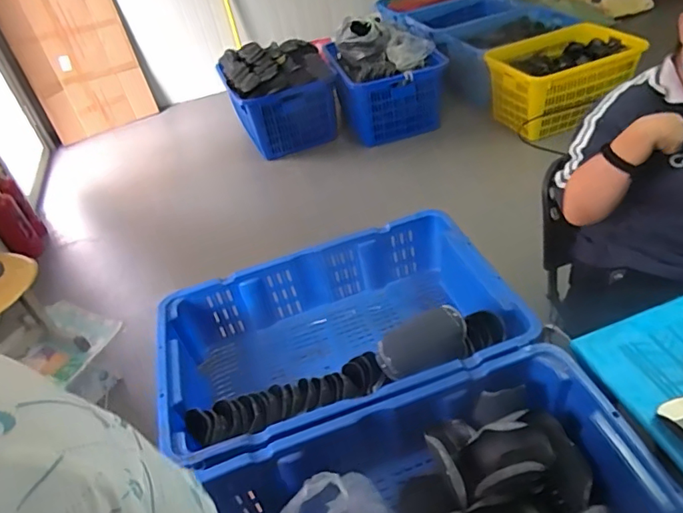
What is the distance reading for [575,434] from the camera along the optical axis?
2.641 feet

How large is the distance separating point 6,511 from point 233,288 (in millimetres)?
984

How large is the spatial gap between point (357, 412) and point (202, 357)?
0.524 meters

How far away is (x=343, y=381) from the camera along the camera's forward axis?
89.2cm

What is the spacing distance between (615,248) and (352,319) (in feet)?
2.161

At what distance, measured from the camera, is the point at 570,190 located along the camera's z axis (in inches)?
43.64

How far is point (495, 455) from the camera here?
2.571 ft

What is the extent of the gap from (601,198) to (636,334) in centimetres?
35.3

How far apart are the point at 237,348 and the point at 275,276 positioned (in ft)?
0.646

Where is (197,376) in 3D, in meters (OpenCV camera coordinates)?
(-0.315, 0.263, 1.132)

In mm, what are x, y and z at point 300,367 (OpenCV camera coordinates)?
(-90, 245, 1131)

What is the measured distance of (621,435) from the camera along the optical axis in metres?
0.737

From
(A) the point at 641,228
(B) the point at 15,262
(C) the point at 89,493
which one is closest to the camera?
(C) the point at 89,493

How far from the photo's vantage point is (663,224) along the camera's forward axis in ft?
3.493

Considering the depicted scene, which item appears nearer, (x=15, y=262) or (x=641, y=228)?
(x=641, y=228)

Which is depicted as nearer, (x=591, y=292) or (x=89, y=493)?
(x=89, y=493)

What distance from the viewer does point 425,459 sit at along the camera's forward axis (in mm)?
902

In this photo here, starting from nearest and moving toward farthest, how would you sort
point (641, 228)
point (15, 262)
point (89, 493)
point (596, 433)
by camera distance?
point (89, 493), point (596, 433), point (641, 228), point (15, 262)

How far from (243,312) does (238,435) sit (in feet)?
1.381

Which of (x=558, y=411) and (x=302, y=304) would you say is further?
(x=302, y=304)

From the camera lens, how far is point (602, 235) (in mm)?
1233

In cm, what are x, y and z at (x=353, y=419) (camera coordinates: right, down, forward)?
(1.9, 25.6, 80.1)

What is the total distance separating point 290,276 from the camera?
1.186m
